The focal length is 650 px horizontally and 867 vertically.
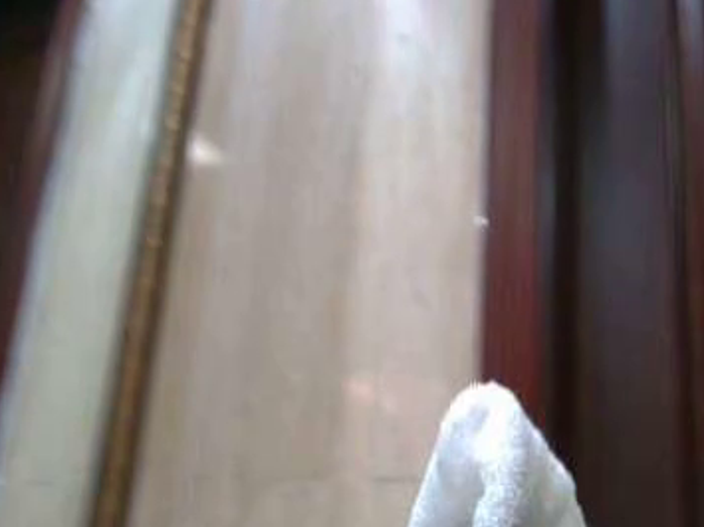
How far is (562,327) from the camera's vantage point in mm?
634

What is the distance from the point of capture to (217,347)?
0.844 meters

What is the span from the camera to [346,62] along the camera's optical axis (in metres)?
0.888

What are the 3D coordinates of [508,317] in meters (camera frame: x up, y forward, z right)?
(-0.040, 0.634, 0.159)

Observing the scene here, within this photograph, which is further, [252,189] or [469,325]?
[252,189]

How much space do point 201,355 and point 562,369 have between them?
1.503ft

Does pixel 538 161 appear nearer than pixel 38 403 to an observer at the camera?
Yes

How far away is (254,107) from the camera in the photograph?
0.942 metres

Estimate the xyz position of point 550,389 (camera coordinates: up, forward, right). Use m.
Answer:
(-0.090, 0.594, 0.191)

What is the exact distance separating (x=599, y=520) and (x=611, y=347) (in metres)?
0.144

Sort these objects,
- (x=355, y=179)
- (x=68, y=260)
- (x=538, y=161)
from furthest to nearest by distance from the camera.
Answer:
1. (x=68, y=260)
2. (x=355, y=179)
3. (x=538, y=161)

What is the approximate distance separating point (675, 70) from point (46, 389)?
0.870 meters

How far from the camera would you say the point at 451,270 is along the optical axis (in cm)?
71.2

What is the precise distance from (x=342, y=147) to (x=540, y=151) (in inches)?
10.76

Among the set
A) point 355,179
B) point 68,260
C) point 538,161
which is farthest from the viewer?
point 68,260

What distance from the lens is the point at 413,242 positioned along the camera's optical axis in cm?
74.8

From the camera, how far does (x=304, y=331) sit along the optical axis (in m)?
0.790

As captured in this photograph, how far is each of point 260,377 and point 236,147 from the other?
0.832 ft

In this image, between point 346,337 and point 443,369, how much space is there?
130 mm

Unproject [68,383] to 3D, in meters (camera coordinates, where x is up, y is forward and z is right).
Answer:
(-0.120, 0.902, -0.361)

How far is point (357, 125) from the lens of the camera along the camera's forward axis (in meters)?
0.845

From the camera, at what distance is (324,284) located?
2.611 feet

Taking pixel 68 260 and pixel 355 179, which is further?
pixel 68 260
